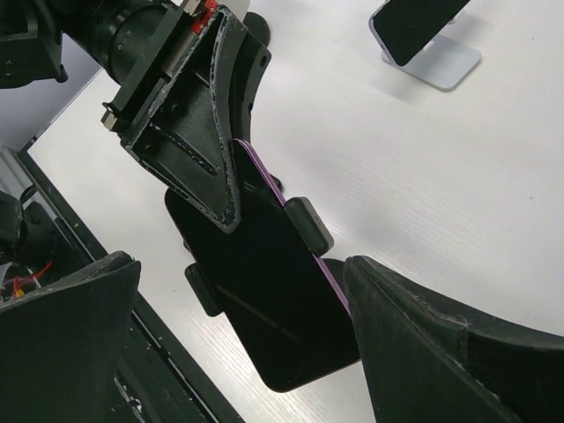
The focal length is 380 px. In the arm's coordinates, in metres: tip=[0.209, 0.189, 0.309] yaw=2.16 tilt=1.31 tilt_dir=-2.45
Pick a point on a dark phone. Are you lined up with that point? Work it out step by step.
Dark phone: pixel (409, 21)
Going straight down, the gripper lands at: (291, 294)
Gap right in the picture ≈ 0.116 m
Gap up in the picture ≈ 0.322 m
Picture right, in the arm's axes = (cos(yaw), sin(yaw)) = (cos(2.16), sin(2.16)) = (-0.556, 0.831)
Picture up, in the arm's axes = (-sin(yaw), cos(yaw)) = (-0.831, -0.556)
Move = gap right × picture right + gap up × picture up = 0.116 × (-0.556, 0.831) + 0.322 × (-0.831, -0.556) = (-0.332, -0.083) m
Target = tip + move = (0.209, 0.189) + (-0.332, -0.083) = (-0.123, 0.106) m
Length of the move = √((-0.332)² + (-0.083)²) = 0.342 m
Lined up (within 0.02 m)? 0.342 ≥ 0.02, so no
